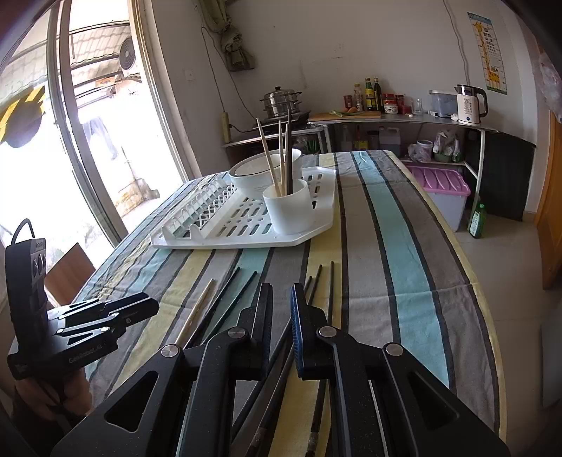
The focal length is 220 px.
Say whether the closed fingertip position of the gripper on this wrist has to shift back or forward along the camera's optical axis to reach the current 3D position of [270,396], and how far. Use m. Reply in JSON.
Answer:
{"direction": "forward", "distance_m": 0.019}

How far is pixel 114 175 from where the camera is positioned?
7.416 feet

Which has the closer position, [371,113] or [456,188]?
[456,188]

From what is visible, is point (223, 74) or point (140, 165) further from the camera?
point (140, 165)

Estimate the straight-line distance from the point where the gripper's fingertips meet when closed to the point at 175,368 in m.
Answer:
0.081

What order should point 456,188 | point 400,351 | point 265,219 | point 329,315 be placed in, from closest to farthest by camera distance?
point 400,351, point 329,315, point 265,219, point 456,188

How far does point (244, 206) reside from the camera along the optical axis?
44.3cm

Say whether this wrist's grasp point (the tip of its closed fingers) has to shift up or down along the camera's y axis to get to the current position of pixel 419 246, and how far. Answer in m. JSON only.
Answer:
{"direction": "up", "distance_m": 0.023}

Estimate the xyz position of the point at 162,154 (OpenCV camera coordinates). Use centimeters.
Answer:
(-81.5, -56.6, 127.8)

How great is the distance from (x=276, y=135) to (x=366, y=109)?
701 millimetres

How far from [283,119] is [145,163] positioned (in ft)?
7.822

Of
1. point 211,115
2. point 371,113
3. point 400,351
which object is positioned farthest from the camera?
point 211,115

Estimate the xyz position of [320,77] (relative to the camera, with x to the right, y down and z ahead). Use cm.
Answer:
(30.3, -117.7, 127.7)

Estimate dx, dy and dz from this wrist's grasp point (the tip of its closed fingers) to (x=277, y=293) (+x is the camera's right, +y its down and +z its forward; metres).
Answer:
(-0.004, 0.030, 0.117)

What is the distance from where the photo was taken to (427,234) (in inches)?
9.97

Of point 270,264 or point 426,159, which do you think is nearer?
point 270,264

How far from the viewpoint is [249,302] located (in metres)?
0.243

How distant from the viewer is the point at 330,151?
1226mm

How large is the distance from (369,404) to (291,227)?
0.270 meters

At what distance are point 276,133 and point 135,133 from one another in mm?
2356

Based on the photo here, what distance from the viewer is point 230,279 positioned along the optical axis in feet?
0.909

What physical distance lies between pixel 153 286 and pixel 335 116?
1.224 meters

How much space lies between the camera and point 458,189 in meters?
0.939

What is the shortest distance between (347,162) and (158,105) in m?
1.226

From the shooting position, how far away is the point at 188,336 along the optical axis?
0.215 meters

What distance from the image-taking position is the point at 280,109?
4.166ft

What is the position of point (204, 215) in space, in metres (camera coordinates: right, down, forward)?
(-0.166, -0.046, 0.457)
